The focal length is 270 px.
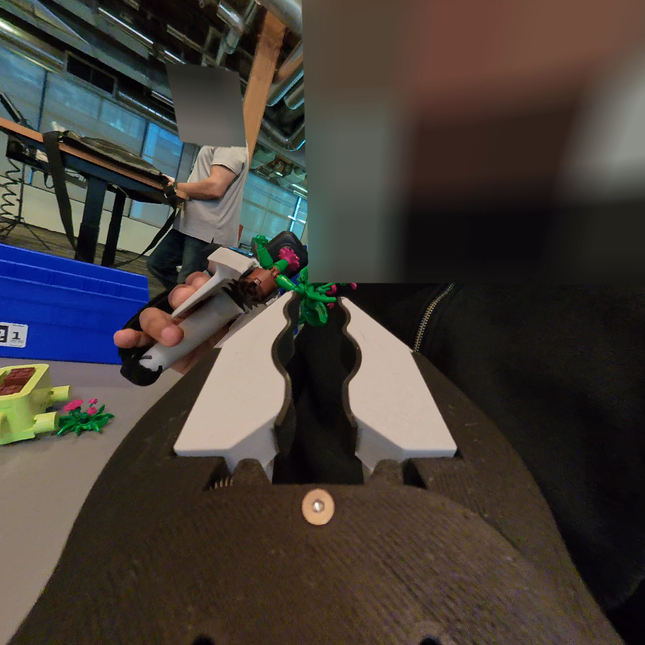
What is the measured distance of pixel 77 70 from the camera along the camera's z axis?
14.475 ft

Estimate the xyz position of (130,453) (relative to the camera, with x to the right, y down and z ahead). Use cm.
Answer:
(-4.4, 3.0, 6.3)

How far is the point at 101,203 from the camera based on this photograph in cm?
136.7

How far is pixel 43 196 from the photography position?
4.82m

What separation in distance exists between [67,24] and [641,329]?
600.2 cm

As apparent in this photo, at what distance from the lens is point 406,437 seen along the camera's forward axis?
66 millimetres

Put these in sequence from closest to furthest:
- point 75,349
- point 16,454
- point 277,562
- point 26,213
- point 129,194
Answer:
point 277,562 < point 16,454 < point 75,349 < point 129,194 < point 26,213

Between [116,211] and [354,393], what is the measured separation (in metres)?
2.81

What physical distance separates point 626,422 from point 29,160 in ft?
7.06

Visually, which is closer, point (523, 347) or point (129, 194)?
point (523, 347)

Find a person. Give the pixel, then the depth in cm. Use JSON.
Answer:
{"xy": [213, 199], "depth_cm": 164.6}

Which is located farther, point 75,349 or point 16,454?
point 75,349

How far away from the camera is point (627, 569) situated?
148 millimetres

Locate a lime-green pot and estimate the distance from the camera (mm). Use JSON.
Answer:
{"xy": [20, 401], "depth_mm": 219}

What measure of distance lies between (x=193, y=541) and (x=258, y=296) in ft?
0.37

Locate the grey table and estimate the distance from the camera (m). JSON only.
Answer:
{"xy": [52, 495], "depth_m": 0.198}

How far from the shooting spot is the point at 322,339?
1.073 feet

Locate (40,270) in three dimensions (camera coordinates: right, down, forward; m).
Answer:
(-0.470, -0.087, 0.452)

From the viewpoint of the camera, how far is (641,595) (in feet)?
0.48

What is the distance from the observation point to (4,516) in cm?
17.6

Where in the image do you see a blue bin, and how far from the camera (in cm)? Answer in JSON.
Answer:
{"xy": [70, 303], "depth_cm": 33.5}
